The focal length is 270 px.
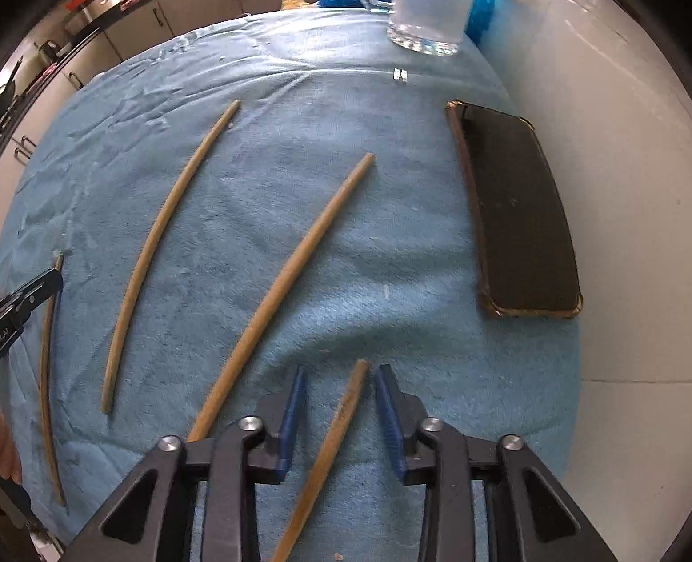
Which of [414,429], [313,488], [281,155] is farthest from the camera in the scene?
[281,155]

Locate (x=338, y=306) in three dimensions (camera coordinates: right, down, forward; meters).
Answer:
(-0.003, 0.013, 0.133)

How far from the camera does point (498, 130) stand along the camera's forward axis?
0.16 metres

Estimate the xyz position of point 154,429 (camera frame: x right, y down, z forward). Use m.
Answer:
(-0.112, 0.084, 0.112)

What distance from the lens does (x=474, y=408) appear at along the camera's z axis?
0.395ft

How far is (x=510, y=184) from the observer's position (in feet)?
0.48

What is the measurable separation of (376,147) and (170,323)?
162 millimetres

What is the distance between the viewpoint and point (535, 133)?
0.16 metres

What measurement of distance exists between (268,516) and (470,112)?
296 mm

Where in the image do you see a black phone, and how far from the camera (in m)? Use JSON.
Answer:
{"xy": [518, 213], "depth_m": 0.141}

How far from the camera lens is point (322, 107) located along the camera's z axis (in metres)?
0.17

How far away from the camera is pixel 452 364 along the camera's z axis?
12.7cm

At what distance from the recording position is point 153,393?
0.12 metres

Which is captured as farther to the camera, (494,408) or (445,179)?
(445,179)

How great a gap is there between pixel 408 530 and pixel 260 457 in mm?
108

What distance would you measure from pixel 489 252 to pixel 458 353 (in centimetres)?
5.8

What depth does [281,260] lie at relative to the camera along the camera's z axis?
13.9 cm

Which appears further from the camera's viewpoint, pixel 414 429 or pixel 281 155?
pixel 281 155
